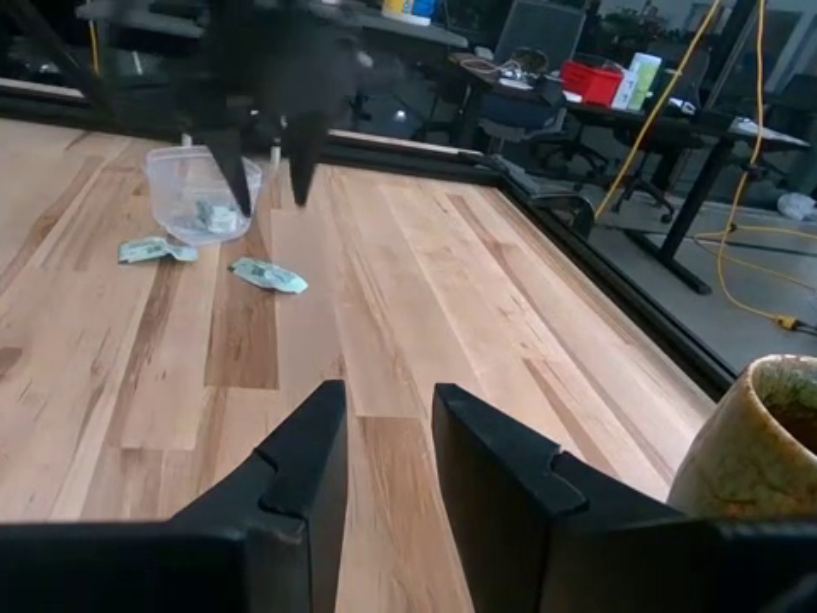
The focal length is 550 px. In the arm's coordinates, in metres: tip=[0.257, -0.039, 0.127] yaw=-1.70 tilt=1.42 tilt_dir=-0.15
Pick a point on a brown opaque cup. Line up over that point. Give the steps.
Brown opaque cup: at (783, 453)
Going straight down, the gripper lands: below the picture
Error right in the picture ≈ 0.140 m
Error up in the picture ≈ 0.046 m
Picture right, in the arm's axes = (cos(yaw), sin(yaw)) = (cos(-1.70), sin(-1.70)) = (-0.129, -0.992)
Picture up, in the arm's axes = (-sin(yaw), cos(yaw)) = (0.992, -0.129)
Move = error right * picture right + error up * picture up = 0.140 * (-0.129, -0.992) + 0.046 * (0.992, -0.129) = (0.028, -0.145) m
Target = tip + move = (0.257, -0.039) + (0.028, -0.145) = (0.285, -0.184) m
Distance to move = sqrt(0.028^2 + (-0.145)^2) = 0.148 m
Lined up already (within 0.02 m)? 0.148 >= 0.02, so no
